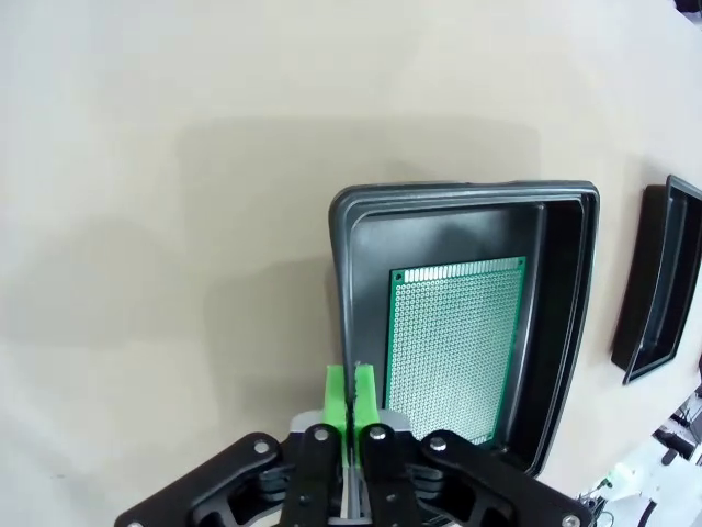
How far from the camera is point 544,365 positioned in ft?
0.66

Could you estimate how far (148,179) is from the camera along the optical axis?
0.15 metres

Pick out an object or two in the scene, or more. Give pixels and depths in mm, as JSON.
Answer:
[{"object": "walls", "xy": [461, 199], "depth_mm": 137}]

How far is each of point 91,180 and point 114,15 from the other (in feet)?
0.24

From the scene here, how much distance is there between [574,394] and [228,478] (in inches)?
12.62

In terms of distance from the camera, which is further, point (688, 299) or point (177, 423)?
point (688, 299)

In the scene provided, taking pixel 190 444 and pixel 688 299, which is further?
pixel 688 299

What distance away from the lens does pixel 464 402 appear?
0.21m

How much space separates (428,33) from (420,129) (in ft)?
0.17

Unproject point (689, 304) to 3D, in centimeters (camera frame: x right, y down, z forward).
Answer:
(36.9, 4.0, 31.5)

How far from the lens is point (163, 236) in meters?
0.15

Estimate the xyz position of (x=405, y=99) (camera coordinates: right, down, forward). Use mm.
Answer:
(26, -81, 178)

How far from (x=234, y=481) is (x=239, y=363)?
9.6 cm

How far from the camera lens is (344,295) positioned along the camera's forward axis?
131 mm

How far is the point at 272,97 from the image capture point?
156mm

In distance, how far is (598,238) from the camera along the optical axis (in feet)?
0.85

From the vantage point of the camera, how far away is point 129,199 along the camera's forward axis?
0.15 metres

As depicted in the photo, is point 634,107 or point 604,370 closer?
point 634,107
